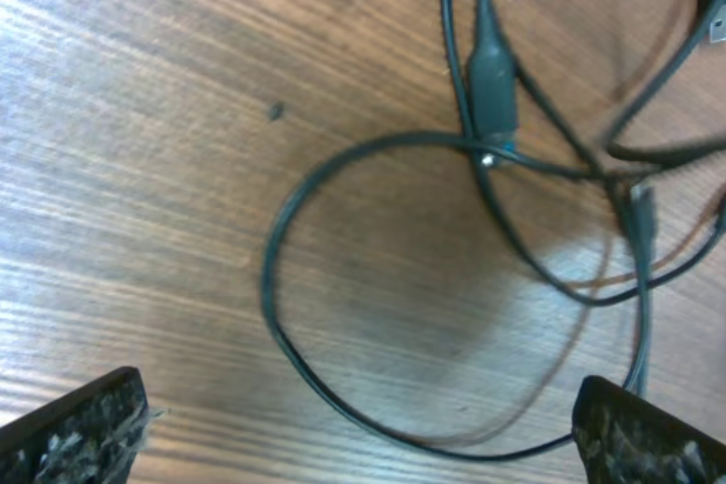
Q: What direction, left or right, puts the gripper in line with the black plug at (492, 58)?
A) right B) left
A: A)
Q: What forward advance puts the fingertips level with the black plug at (492, 58)?
A) 50 millimeters B) 28 millimeters C) 89 millimeters
A: C)
Q: What is the up/down distance the TCP must travel in the tool frame to align with the black plug at (492, 58)?
A) 60 millimeters down B) 60 millimeters up
A: B)
